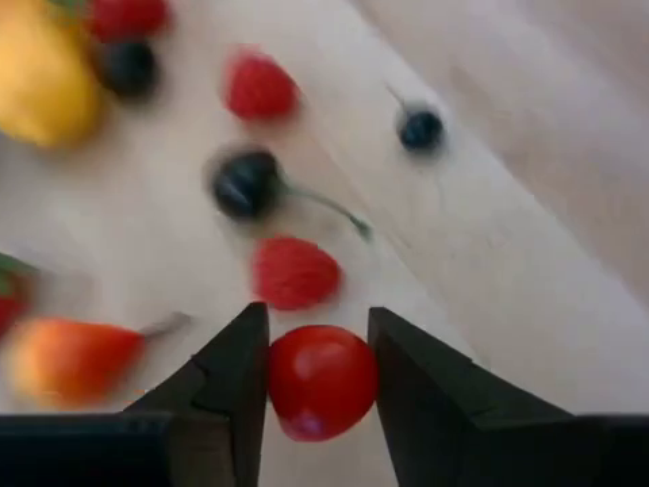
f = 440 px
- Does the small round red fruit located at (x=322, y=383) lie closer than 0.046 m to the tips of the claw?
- yes
